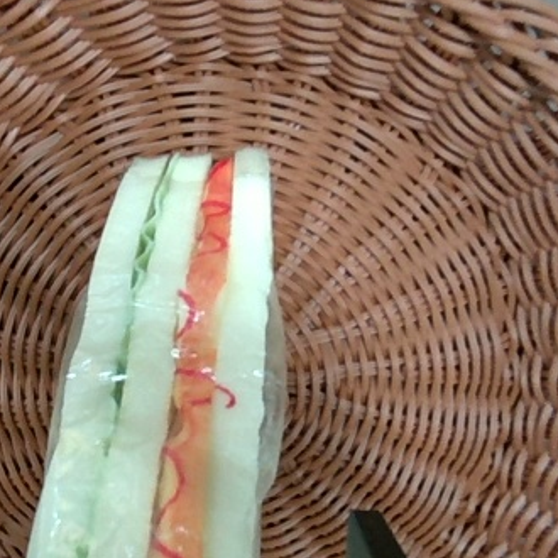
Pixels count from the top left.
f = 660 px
The horizontal direction the sandwich at (171, 455) must move in the image to reach the basket at (474, 234) is right.
In image terms, the vertical direction the basket at (474, 234) must move to reach the sandwich at (171, 455) is down.
Along the camera's depth axis, the basket at (474, 234) relative to the sandwich at (171, 455) is farther.
